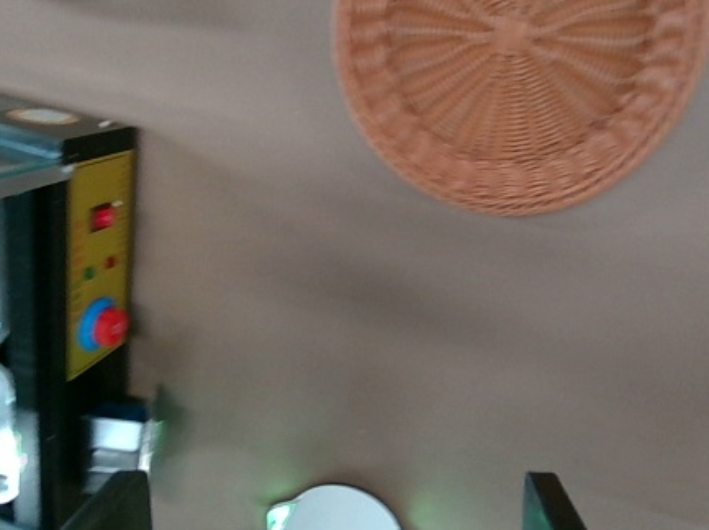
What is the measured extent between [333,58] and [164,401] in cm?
45.9

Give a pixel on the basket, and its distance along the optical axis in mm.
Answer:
[524,33], 533 mm

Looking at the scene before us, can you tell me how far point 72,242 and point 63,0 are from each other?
0.25 meters

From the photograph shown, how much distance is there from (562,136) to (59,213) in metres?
0.45

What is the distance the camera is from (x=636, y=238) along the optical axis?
57.0cm

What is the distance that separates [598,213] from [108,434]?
0.58 meters

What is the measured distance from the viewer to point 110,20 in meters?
0.65

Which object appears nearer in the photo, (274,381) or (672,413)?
(672,413)

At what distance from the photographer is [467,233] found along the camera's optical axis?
61.4cm

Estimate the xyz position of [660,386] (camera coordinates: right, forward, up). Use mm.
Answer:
(303, 608, -121)

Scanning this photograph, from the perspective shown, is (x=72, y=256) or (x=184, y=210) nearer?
(x=72, y=256)

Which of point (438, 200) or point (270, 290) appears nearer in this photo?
point (438, 200)

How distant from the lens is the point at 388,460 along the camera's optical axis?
0.72 metres

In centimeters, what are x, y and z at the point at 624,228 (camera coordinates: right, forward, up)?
(24.8, 57.0, 3.4)

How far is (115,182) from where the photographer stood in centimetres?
65.2

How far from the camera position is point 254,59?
61.8 cm

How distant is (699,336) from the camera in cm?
58.1

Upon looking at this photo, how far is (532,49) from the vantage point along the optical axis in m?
0.53
